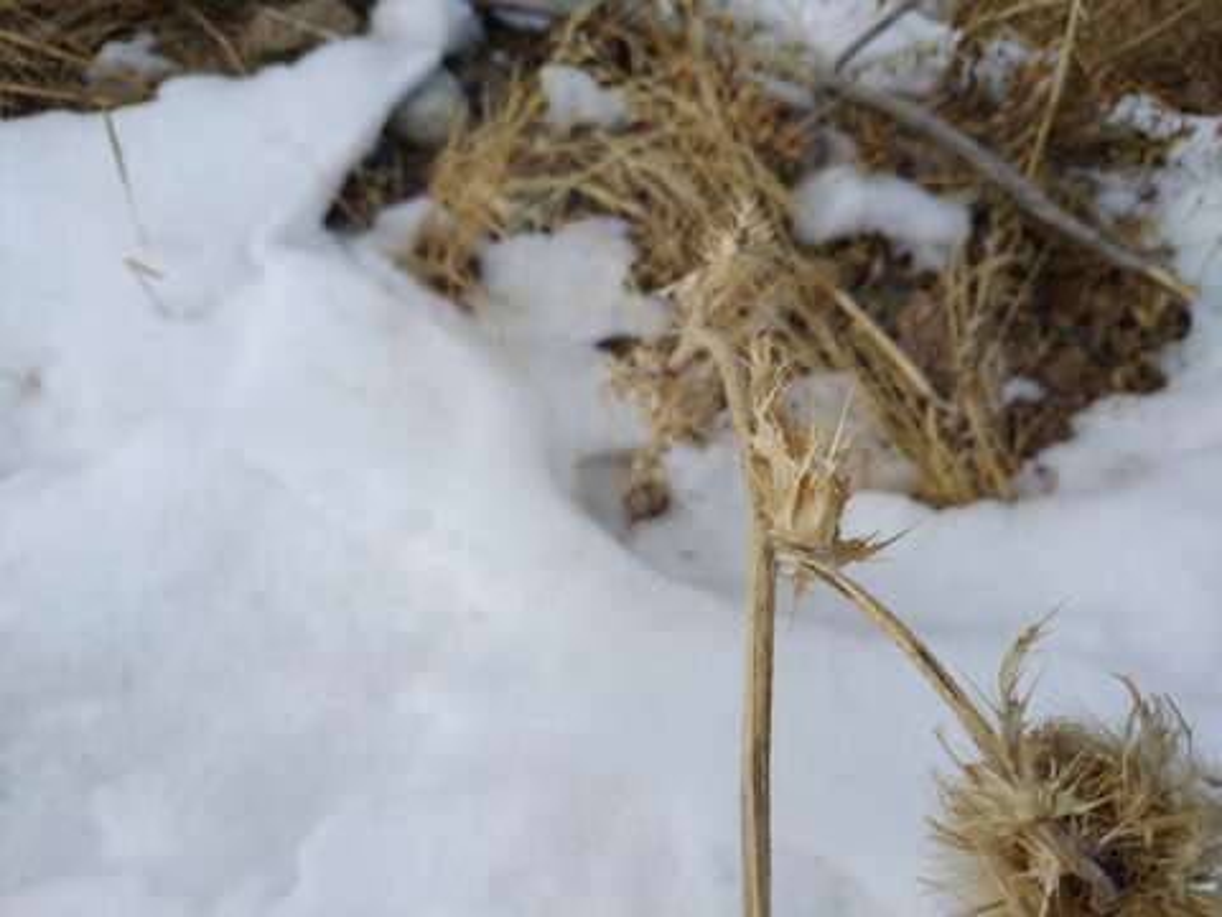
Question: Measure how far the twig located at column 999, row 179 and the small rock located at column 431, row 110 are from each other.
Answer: Around 33.4 cm.

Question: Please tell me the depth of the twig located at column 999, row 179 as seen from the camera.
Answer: Around 105.9 cm.

